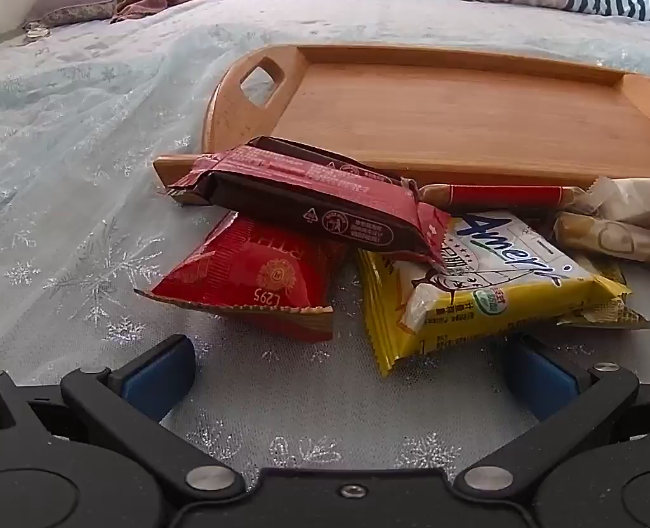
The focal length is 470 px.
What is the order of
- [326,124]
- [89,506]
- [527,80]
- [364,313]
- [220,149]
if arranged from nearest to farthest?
[89,506] → [364,313] → [220,149] → [326,124] → [527,80]

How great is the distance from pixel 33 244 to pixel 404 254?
0.168m

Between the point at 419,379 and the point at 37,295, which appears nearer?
the point at 419,379

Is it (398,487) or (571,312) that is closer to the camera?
(398,487)

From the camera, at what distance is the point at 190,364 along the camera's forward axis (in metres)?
0.135

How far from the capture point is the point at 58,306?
0.164 m

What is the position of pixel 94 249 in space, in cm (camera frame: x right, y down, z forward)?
(-10.1, -0.5, 19.2)

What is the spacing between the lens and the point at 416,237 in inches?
5.61

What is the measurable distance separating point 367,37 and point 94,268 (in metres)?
0.445

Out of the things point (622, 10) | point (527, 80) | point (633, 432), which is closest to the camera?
point (633, 432)

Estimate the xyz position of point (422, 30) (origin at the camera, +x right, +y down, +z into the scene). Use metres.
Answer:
(0.128, -0.311, 0.572)

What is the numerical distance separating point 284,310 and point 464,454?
0.064m

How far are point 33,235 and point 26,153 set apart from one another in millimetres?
122

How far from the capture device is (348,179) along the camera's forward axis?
15.7 cm

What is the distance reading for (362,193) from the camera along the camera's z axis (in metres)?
0.150

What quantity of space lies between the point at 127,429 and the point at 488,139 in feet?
0.843

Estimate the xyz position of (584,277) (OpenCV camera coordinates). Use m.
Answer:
(0.083, 0.006, 0.136)

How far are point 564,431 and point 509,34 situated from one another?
2.061 feet

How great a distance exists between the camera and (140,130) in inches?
11.44

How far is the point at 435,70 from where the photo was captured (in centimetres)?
39.1

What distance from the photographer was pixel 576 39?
0.669m

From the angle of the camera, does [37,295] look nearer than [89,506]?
No

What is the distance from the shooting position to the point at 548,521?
0.049 m
